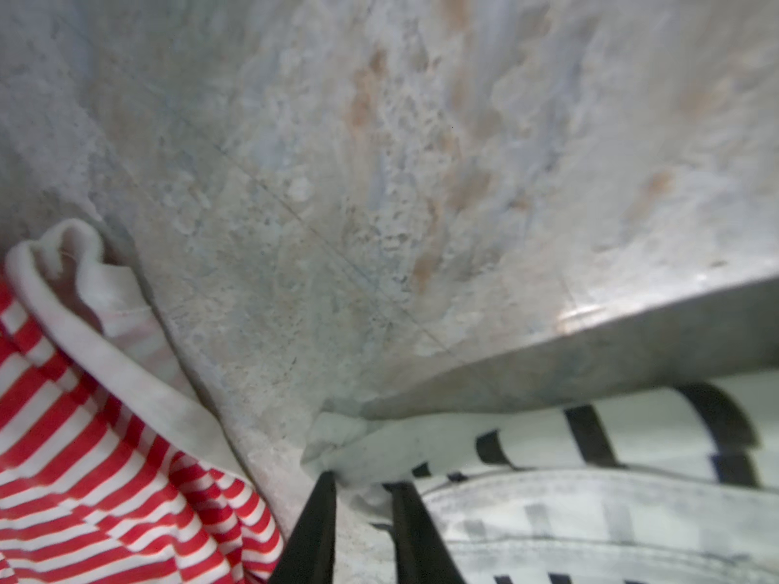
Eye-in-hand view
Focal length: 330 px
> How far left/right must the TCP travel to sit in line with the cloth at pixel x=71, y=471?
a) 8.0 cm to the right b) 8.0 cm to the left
b
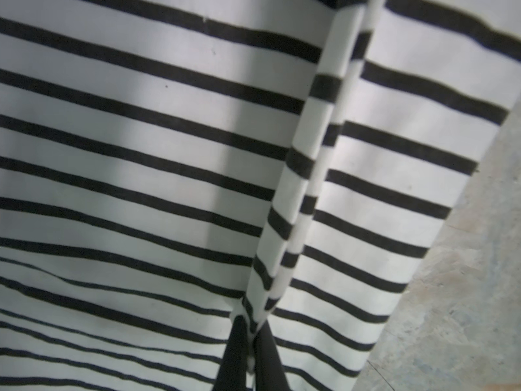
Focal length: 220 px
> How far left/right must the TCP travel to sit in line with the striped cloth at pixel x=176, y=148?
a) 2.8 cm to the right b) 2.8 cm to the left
b
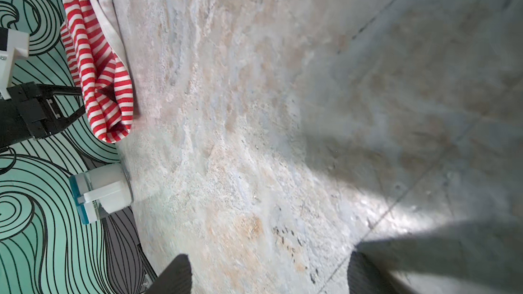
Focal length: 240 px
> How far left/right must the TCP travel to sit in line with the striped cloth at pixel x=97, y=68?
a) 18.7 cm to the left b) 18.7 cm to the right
a
